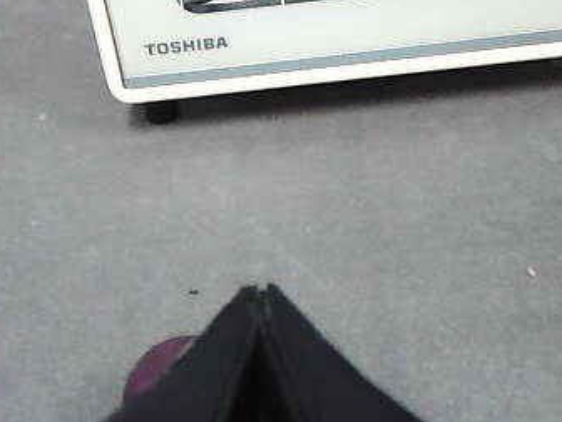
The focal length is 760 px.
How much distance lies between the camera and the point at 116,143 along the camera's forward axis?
0.41 meters

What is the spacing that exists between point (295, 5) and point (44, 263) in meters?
0.17

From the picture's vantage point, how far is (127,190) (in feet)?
1.22

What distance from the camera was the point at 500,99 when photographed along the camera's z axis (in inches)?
16.03

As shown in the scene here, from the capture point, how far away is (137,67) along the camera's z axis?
15.10 inches

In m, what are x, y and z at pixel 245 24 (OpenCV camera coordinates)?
(-0.018, -0.093, 0.371)

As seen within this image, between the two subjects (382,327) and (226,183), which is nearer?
(382,327)

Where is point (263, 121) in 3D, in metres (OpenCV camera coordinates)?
(-0.010, -0.049, 0.413)

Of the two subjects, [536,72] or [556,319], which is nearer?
[556,319]

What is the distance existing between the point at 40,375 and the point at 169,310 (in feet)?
0.17

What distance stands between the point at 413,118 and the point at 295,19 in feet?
0.27

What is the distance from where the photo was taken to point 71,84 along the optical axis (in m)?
0.47

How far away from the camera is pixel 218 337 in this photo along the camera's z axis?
0.360 feet

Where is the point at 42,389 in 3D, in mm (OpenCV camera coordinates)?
(-86, 64, 279)

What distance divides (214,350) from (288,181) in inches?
10.35

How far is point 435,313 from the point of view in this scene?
28.9 cm

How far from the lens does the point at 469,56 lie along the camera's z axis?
15.03 inches

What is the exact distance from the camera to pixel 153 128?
41.8 cm

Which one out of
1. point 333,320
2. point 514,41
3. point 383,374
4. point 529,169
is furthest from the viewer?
point 514,41

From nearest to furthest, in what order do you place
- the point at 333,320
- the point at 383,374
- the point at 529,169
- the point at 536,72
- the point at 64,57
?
the point at 383,374
the point at 333,320
the point at 529,169
the point at 536,72
the point at 64,57

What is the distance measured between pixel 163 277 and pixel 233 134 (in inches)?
4.39

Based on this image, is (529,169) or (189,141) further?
(189,141)

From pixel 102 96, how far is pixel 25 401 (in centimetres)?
22.7
